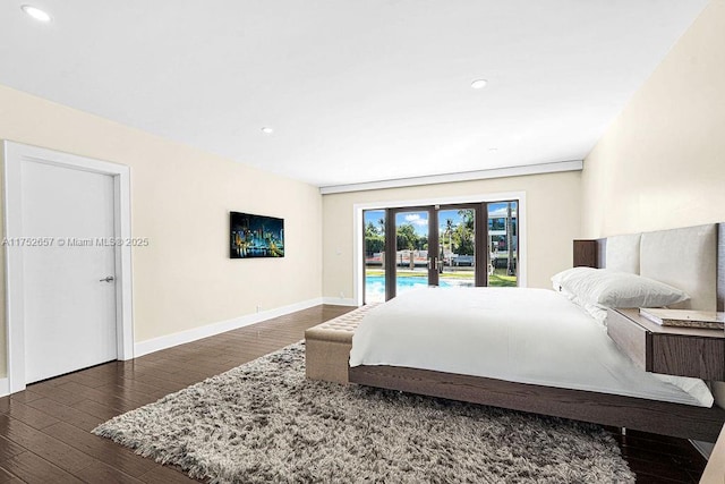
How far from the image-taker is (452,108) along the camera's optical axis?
322cm

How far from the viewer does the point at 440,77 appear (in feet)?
8.71

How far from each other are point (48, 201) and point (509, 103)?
176 inches

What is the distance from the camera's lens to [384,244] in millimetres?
6980

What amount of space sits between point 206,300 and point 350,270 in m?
3.10

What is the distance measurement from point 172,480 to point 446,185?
567cm

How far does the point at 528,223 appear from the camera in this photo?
18.3 ft

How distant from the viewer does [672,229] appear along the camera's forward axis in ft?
7.06

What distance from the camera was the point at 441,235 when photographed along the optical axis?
6.45 metres

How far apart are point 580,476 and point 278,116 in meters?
3.64

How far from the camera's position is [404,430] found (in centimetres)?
213

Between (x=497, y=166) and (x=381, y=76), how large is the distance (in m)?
3.54

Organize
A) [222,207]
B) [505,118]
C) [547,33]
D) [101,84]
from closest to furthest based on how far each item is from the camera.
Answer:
[547,33], [101,84], [505,118], [222,207]

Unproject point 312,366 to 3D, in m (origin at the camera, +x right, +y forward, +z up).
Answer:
(-0.45, 2.91, -1.10)

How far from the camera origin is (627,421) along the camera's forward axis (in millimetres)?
1882

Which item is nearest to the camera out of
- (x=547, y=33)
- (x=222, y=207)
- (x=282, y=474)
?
(x=282, y=474)

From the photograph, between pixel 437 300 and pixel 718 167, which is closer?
pixel 718 167

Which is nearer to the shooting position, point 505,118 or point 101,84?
point 101,84

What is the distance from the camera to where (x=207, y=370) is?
3273 mm

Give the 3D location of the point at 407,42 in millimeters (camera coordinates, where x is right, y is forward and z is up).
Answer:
(300, 2205, 1336)

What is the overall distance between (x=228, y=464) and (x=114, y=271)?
9.41ft

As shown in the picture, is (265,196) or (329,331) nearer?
(329,331)

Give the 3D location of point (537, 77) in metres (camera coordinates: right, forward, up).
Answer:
(1.41, 2.66, 1.33)
